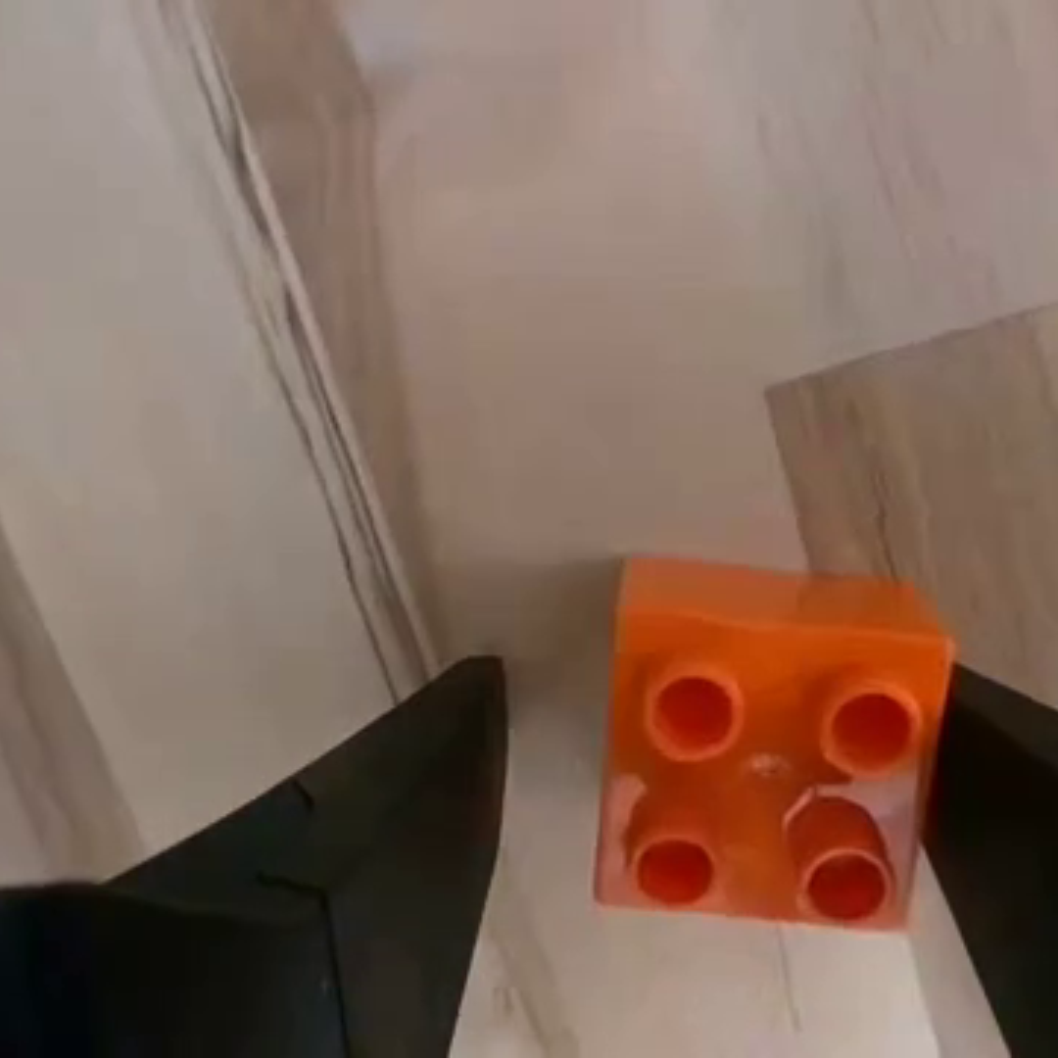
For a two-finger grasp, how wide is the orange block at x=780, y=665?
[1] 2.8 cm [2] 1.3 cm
1
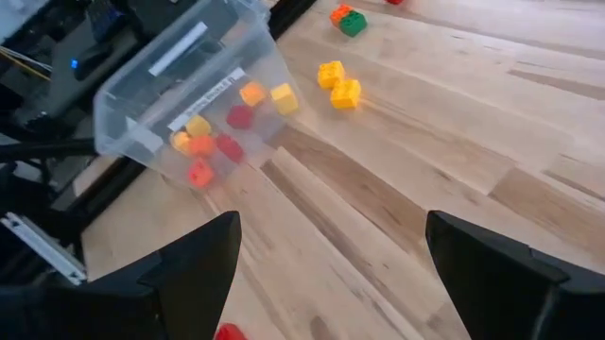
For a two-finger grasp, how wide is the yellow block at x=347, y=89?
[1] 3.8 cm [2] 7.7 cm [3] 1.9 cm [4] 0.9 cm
1
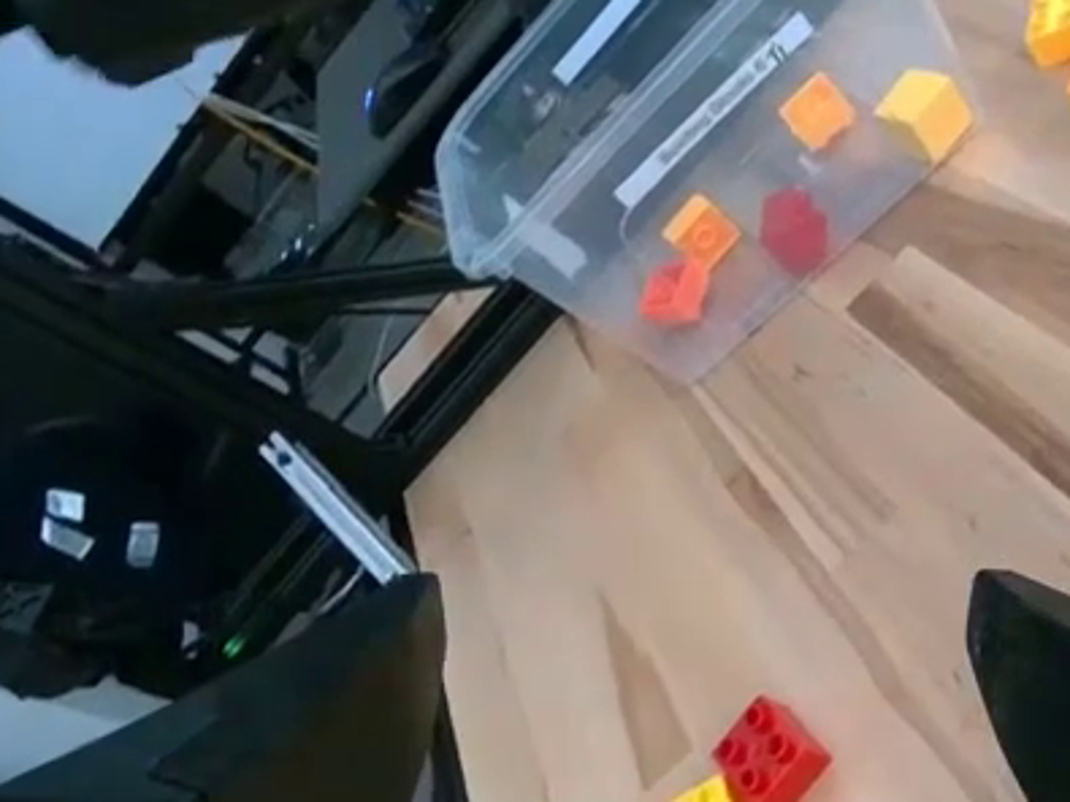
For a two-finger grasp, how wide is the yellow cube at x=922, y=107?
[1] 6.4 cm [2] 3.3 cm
2
